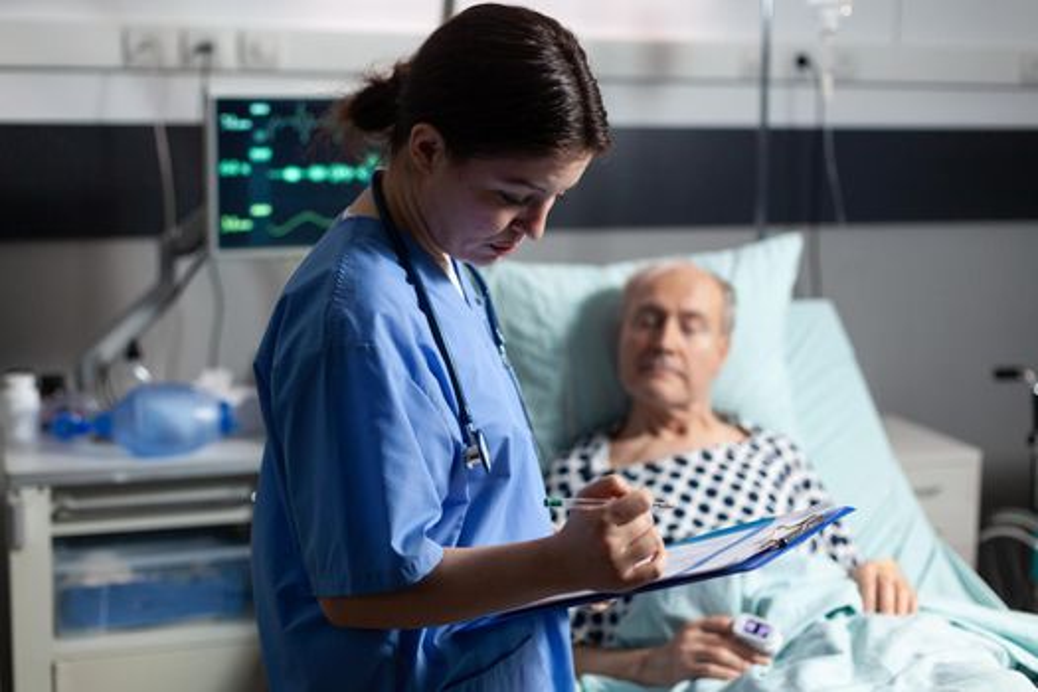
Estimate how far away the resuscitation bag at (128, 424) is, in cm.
252.1
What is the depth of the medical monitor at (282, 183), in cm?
265.4
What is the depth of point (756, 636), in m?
2.014
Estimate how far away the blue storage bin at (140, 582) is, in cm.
256.2
